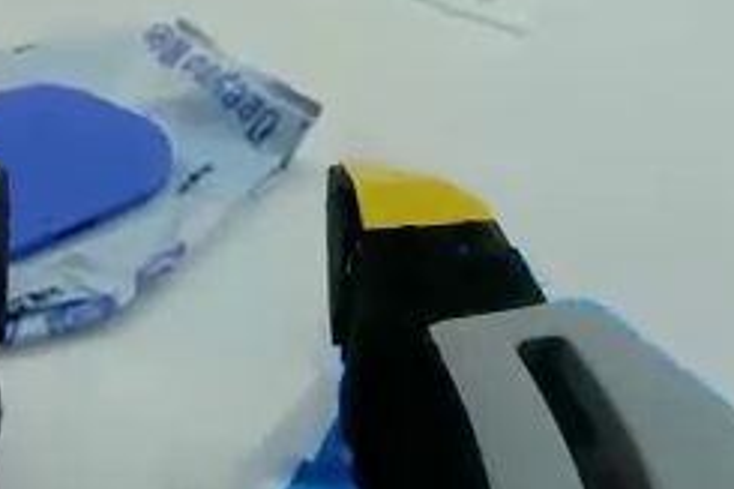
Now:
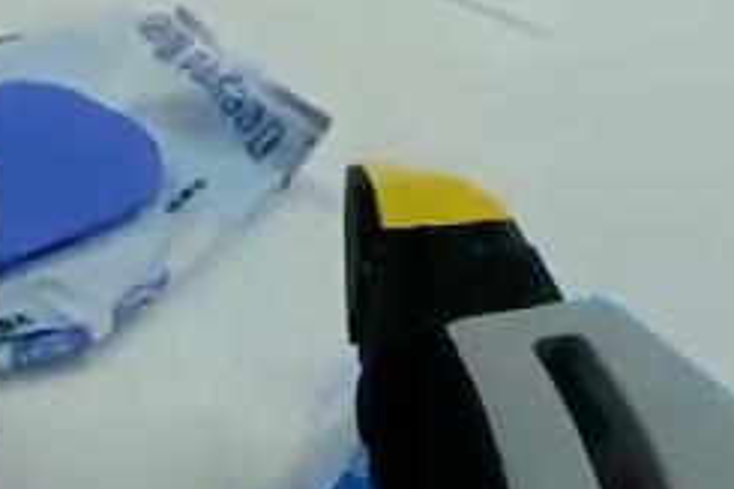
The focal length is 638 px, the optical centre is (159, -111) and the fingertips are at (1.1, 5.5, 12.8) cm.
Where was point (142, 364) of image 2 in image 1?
[163, 327]
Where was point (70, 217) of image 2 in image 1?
[92, 200]
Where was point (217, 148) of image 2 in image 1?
[220, 136]
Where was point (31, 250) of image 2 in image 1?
[59, 230]
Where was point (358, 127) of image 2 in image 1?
[345, 117]
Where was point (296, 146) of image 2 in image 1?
[291, 132]
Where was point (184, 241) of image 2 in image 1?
[194, 218]
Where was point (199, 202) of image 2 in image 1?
[206, 185]
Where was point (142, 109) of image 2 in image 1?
[153, 108]
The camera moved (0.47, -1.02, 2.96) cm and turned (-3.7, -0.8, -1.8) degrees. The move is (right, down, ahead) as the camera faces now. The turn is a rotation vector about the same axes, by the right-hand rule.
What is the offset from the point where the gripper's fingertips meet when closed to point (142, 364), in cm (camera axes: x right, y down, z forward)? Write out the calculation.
Match in image 1: (163, 327)
Lens distortion: too large to triangulate
Depth ~ 15.3 cm
Right of the camera ~ -0.5 cm
Down from the camera ~ 14.3 cm
Offset = (right, down, depth) - fingertips = (-0.5, 14.3, 15.3) - (1.1, 5.5, 12.8) = (-1.6, 8.8, 2.5) cm
Is that point where the fingertips would close? no
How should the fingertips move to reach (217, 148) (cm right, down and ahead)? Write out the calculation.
Match in image 1: (220, 136)
Lens distortion: large, but it mostly cancels out here
Corrected for the turn = (220, 136) rotated by (3.7, 0.8, 1.8) degrees = (221, 92)
Disparity in y = 92 - 148 = -56 px
Pixels from centre = 92 - (-111) = 203 px
Depth = (focal length * move down - pixels from centre * move ahead) / disparity = (638 * (-1.02) - 203 * 2.96) / (-56) = (-650.76 - 600.88) / (-56) = -1251.64 / (-56) = 22.4 cm
Right of the camera ~ 2.1 cm
Down from the camera ~ 9.6 cm
Offset = (right, down, depth) - fingertips = (2.1, 9.6, 22.4) - (1.1, 5.5, 12.8) = (1.0, 4.1, 9.6) cm
Is that point where the fingertips would close? no
